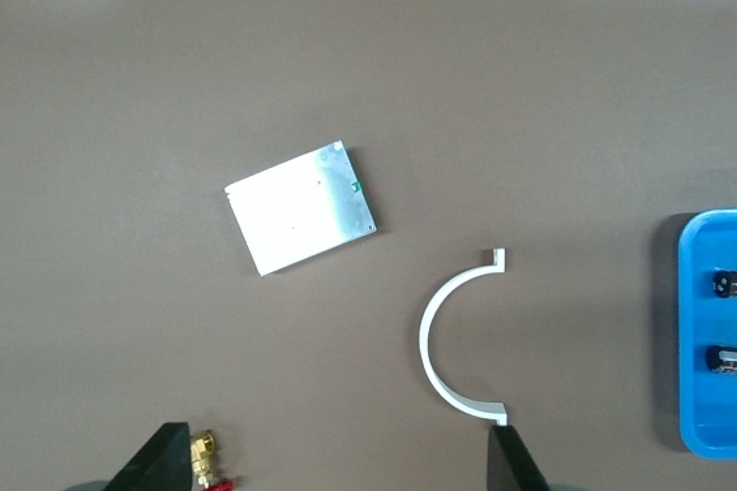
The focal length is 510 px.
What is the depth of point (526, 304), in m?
0.55
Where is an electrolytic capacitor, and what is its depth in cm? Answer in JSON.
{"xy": [736, 361], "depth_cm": 52.0}
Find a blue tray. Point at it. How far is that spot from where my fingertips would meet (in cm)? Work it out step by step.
Where the fingertips would meet: at (339, 453), depth ≈ 16.4 cm
Blue tray: at (729, 413), depth ≈ 55.2 cm
Ahead = object depth − fingertip depth = 55.2 − 16.4 = 38.8 cm
Right of the fingertips ≈ 40.6 cm
Down from the fingertips ≈ 10.5 cm
Straight-line distance = √(ahead² + right² + down²) = √(38.8² + 40.6² + 10.5²) = 57.1 cm
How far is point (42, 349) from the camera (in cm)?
57.8
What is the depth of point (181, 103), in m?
0.55
